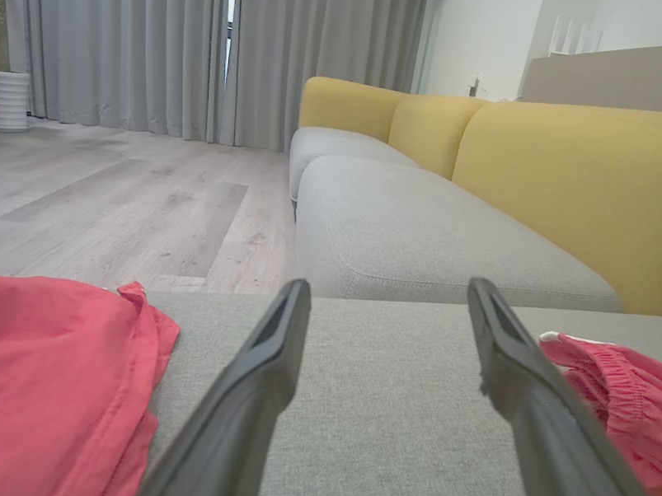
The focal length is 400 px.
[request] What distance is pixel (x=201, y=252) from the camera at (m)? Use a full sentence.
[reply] Seen from the camera, pixel (x=201, y=252) lies at a depth of 1.40 m.
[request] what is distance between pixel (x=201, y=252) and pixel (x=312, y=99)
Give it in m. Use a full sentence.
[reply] The distance of pixel (x=201, y=252) from pixel (x=312, y=99) is about 1.66 m.
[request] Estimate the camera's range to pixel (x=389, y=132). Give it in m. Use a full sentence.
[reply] The estimated depth of pixel (x=389, y=132) from the camera is 2.69 m.
